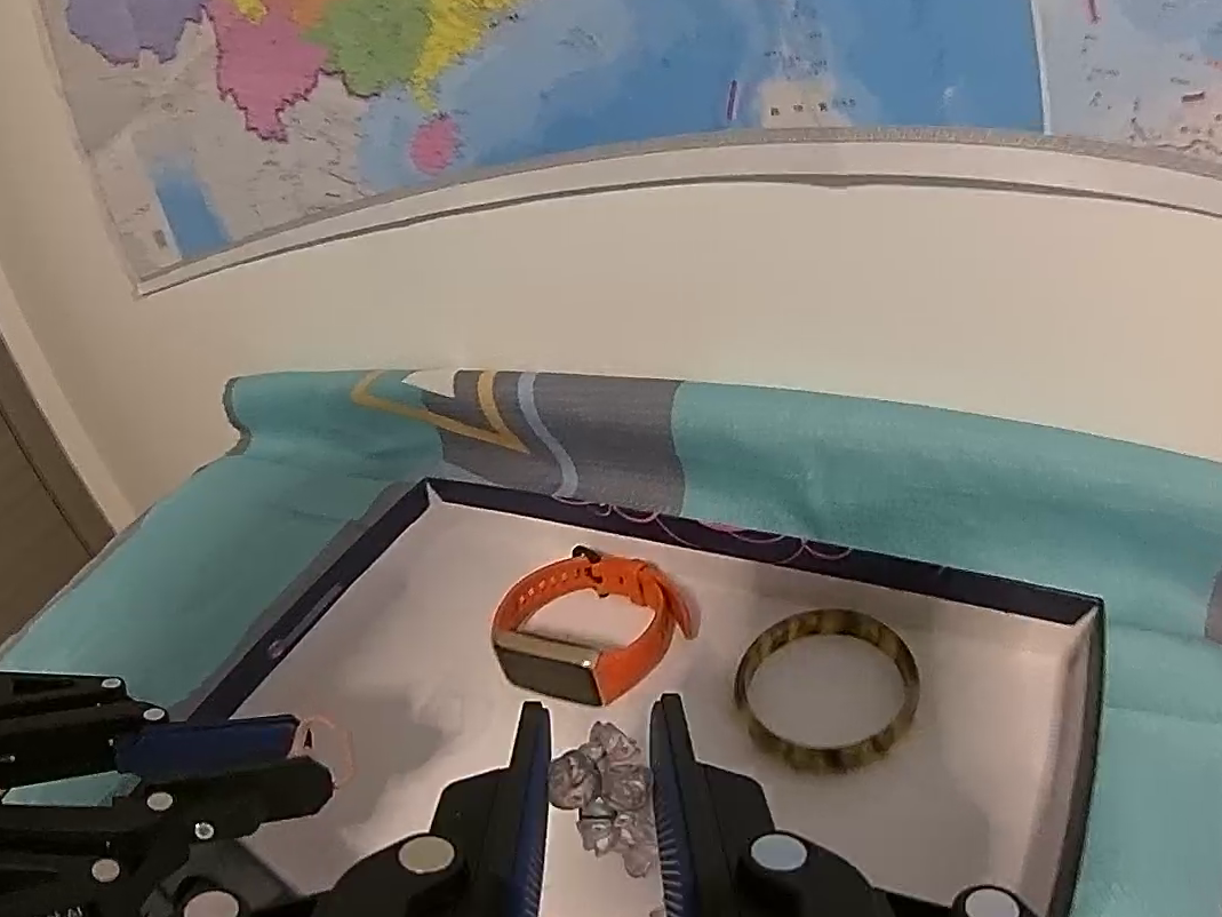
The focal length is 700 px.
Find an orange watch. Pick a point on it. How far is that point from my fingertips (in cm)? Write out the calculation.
Where the fingertips would meet: at (601, 743), depth ≈ 12.9 cm
Orange watch: at (543, 664), depth ≈ 23.8 cm
Forward = object depth - fingertip depth = 23.8 - 12.9 = 10.9 cm
Right of the fingertips ≈ -1.9 cm
Down from the fingertips ≈ 0.3 cm
Total distance = sqrt(forward^2 + right^2 + down^2) = sqrt(10.9^2 + (-1.9)^2 + 0.3^2) = 11.1 cm
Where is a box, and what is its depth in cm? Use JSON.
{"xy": [377, 648], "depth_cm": 29.4}
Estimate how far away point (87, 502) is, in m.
1.183
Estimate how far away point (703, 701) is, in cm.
23.4
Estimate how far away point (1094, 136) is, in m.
0.159
